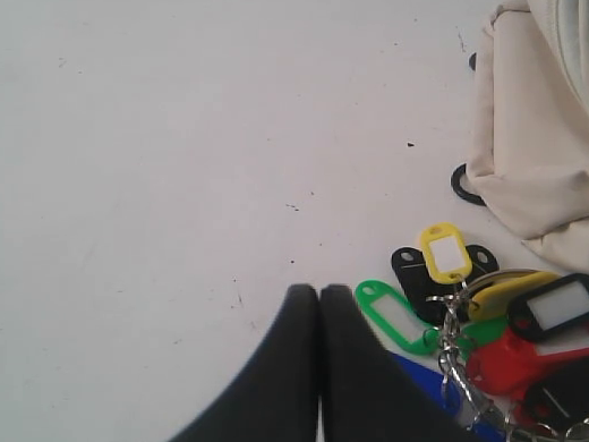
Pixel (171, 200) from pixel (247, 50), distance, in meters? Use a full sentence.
The Euclidean distance from pixel (171, 200) to pixel (247, 50) measures 0.174 m.
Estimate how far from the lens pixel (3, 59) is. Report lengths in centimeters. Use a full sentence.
Pixel (3, 59) appears at a camera distance of 44.5 cm.
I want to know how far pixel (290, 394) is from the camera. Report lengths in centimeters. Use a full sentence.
The camera is separated from pixel (290, 394) by 7.8 cm.
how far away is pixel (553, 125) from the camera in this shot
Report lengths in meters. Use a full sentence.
The estimated depth of pixel (553, 125) from the camera is 0.286 m.
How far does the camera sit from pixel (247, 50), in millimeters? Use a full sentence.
Relative to the camera, pixel (247, 50) sits at a depth of 443 mm.
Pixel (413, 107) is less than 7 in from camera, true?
no
